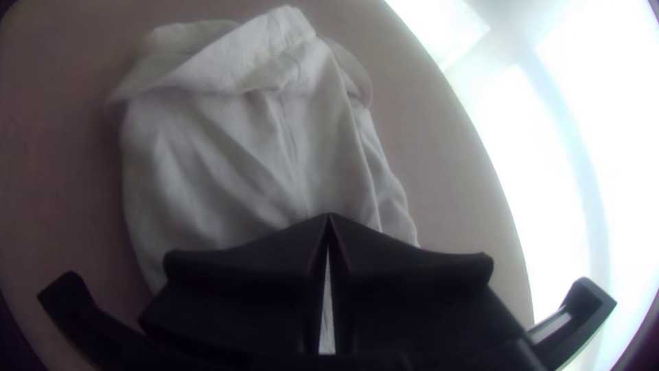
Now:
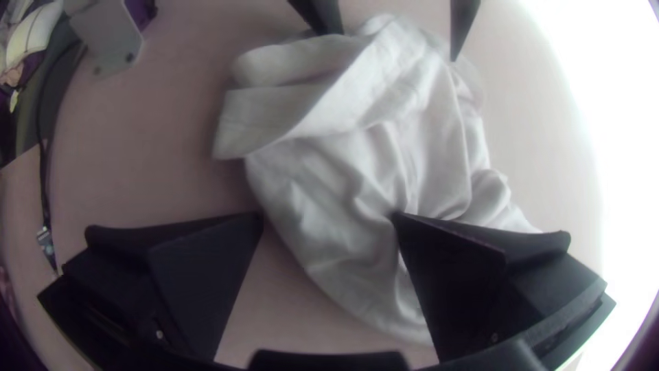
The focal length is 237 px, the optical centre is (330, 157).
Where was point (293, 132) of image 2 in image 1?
moved
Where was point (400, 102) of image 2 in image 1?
moved
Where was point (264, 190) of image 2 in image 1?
moved
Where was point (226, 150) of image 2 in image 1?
moved
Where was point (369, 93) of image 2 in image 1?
moved
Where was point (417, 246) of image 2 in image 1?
on the gripper
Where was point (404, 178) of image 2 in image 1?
moved
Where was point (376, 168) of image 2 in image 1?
moved
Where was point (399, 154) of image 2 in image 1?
moved
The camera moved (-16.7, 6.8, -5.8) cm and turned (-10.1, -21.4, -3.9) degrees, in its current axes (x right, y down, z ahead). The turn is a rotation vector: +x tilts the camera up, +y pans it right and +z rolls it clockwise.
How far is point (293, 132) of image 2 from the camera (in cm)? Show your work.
Same point in image 1: it moved, so can't triangulate
Depth by eye ≈ 8.4 cm
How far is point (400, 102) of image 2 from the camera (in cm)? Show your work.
Same point in image 1: it moved, so can't triangulate
Depth by eye ≈ 9.3 cm
